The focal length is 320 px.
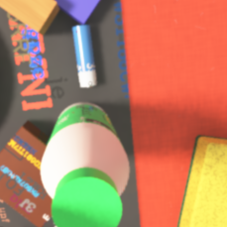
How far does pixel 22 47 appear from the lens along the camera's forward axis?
0.896 feet

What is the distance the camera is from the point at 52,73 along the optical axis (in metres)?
0.28

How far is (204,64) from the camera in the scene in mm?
294

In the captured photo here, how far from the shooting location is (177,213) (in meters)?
0.32

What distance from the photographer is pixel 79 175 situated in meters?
0.13

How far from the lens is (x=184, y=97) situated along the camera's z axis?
0.30 m

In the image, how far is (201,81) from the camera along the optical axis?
0.30m

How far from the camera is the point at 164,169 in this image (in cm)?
30.6

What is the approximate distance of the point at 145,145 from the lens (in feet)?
0.99
